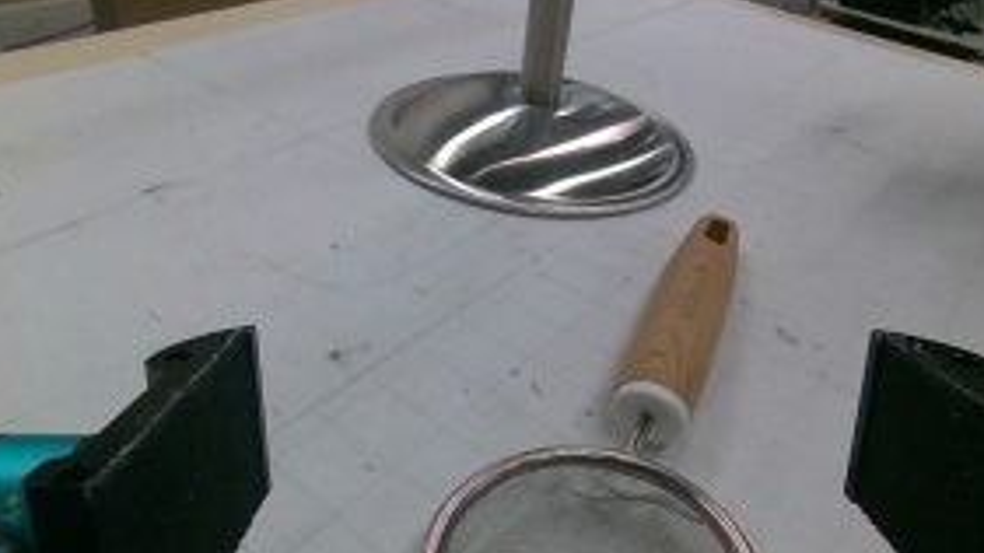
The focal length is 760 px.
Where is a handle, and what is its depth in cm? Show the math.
Location: (670, 355)
Endpoints: (650, 314), (715, 339)
Span in pixels = sqrt((715 - 650)^2 + (339 - 314)^2) = 70 px
Actual span: about 2.0 cm
Distance = focal length * actual span / span in pixels = 760 * 2.0 / 70 = 21.7 cm
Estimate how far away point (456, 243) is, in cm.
27.8
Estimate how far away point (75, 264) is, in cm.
24.3
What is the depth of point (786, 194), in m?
0.340
